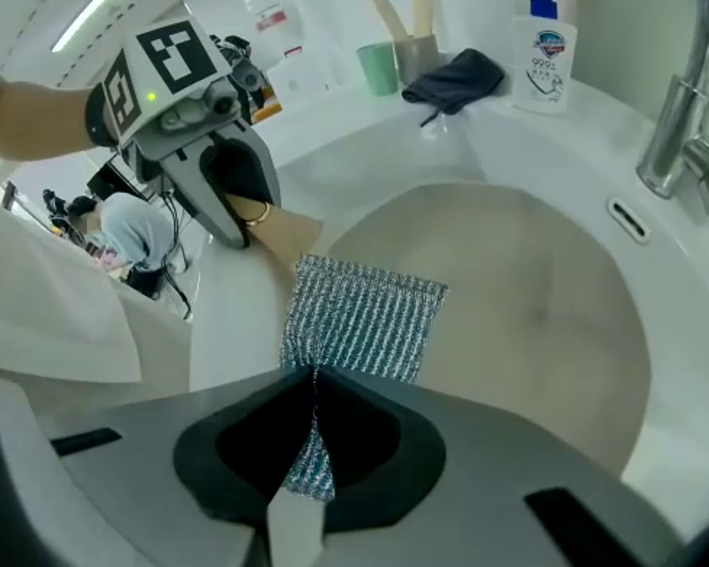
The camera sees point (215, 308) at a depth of 6 in.
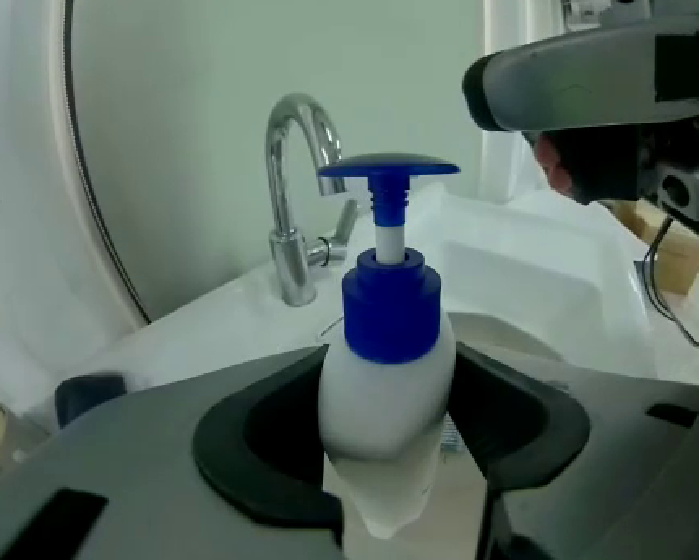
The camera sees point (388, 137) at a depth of 24 in.
